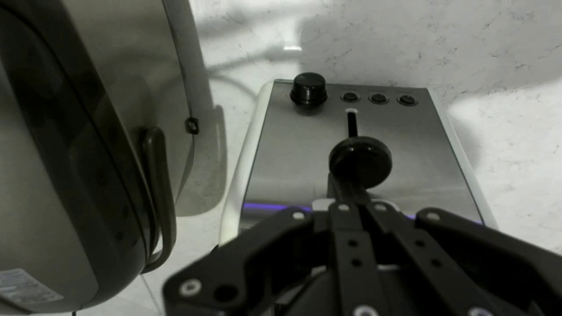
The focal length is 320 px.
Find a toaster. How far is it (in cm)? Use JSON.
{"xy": [302, 145], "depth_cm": 21.7}
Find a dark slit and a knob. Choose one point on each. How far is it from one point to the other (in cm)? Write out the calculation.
Dark slit: at (352, 124), depth ≈ 23.4 cm
Knob: at (308, 90), depth ≈ 24.4 cm
Difference across the image ≈ 4.1 cm
Depth difference = 24.4 - 23.4 = 1.0 cm
Distance = √(difference across the image² + depth difference²) = √(4.1² + 1.0²) = 4.2 cm
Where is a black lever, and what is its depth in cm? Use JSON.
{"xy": [362, 153], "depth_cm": 16.1}
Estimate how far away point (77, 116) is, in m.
0.157
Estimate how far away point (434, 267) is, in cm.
8.7
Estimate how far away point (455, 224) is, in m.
0.115
